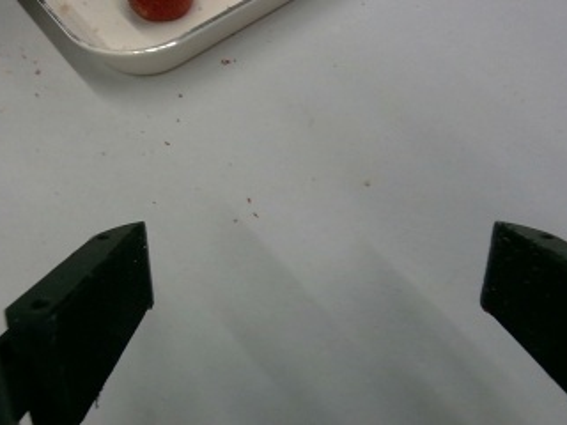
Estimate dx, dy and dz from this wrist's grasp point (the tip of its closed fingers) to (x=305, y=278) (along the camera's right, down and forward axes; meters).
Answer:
(-0.001, 0.016, 0.016)

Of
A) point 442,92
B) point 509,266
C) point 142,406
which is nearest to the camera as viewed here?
point 509,266

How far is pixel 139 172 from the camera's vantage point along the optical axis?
0.464 ft

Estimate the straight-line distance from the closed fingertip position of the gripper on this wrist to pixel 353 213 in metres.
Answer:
0.032

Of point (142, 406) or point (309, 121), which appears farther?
point (309, 121)

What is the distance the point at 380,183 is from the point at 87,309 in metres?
0.108

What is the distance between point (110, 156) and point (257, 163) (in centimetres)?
5.5

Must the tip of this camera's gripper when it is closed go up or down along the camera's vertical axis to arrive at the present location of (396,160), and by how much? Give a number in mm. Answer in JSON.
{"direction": "up", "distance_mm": 27}

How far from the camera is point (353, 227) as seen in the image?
5.38 inches

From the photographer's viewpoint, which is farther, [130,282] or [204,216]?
[204,216]

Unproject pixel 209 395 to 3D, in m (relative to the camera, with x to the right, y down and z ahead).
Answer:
(-0.022, 0.054, 0.113)

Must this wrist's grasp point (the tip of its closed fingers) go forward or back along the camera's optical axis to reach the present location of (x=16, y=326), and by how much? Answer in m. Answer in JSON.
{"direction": "back", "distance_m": 0.055}

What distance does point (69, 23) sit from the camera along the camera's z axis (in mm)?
164

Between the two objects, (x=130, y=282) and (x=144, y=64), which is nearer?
(x=130, y=282)

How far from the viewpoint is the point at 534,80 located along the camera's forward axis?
16.7cm

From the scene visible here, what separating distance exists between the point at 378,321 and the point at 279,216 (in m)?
0.048

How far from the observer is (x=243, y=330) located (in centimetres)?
12.1

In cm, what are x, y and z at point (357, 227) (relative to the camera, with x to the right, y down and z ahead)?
(2.6, 0.5, 13.7)

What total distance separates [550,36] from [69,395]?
22.6 cm

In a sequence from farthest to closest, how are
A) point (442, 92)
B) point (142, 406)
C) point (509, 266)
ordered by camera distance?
1. point (442, 92)
2. point (142, 406)
3. point (509, 266)

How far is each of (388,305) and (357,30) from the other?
0.122 metres

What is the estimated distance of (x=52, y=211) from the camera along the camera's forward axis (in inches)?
5.27

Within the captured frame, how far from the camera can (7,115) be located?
0.148 meters

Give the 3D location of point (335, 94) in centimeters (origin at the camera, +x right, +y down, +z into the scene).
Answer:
(2.2, -4.9, 15.9)

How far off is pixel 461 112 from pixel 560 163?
0.043 meters

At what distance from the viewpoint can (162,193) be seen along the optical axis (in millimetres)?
138

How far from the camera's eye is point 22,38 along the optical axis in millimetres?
164
